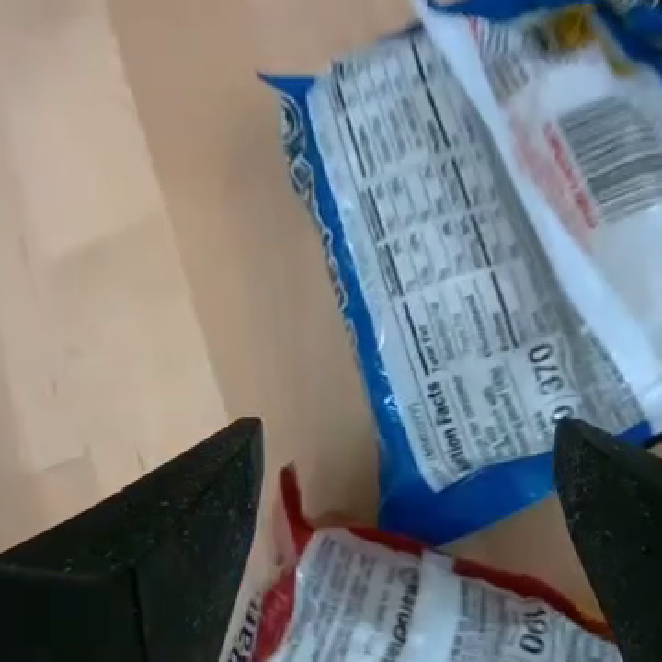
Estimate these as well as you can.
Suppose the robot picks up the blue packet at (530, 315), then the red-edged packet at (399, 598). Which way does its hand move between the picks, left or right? left
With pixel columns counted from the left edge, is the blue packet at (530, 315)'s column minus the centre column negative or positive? positive
